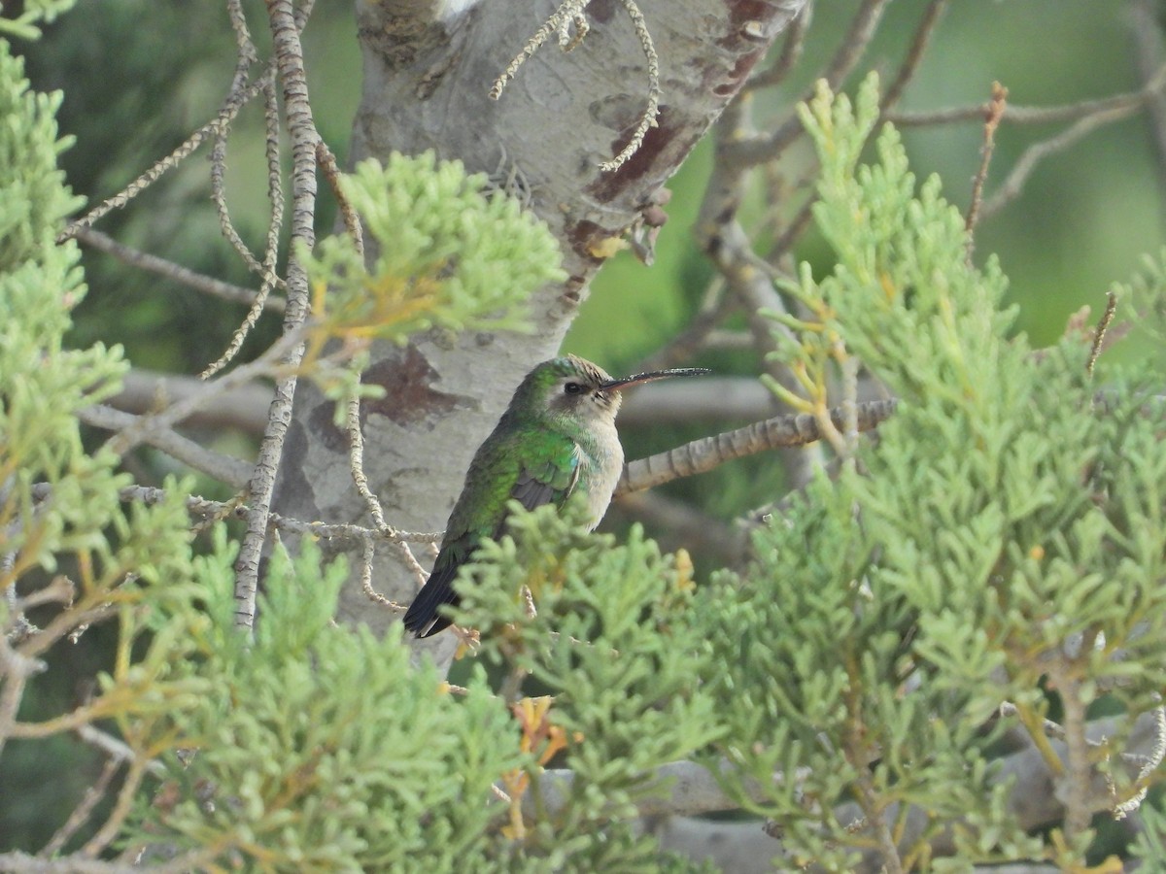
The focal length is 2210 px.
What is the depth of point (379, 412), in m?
0.53
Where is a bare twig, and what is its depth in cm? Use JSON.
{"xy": [741, 444], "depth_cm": 50.4}
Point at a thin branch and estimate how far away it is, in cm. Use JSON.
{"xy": [274, 519], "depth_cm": 45.2}
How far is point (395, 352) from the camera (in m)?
0.53
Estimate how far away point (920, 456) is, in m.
0.37
